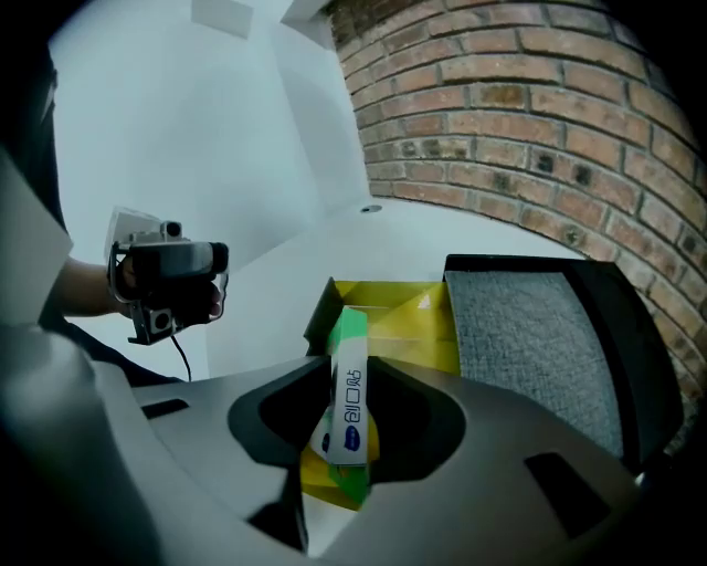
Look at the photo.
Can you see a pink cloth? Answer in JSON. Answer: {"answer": false}
Camera-to-open box near (411,320) range? (Unit: m) Answer in JSON. Answer: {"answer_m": 0.19}
